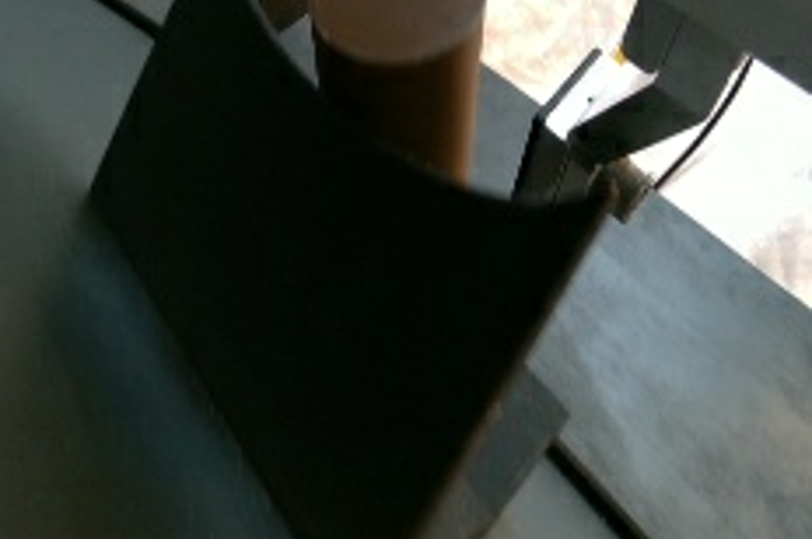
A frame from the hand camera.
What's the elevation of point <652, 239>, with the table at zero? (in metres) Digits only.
0.117
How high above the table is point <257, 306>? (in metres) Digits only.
0.019
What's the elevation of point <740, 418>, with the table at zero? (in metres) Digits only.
0.072
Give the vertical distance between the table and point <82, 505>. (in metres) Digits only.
0.000
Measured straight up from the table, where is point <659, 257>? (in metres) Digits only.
0.111
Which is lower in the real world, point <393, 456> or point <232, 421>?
point <232, 421>
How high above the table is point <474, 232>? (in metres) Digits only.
0.057
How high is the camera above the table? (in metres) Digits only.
0.060
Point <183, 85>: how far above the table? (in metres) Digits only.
0.036
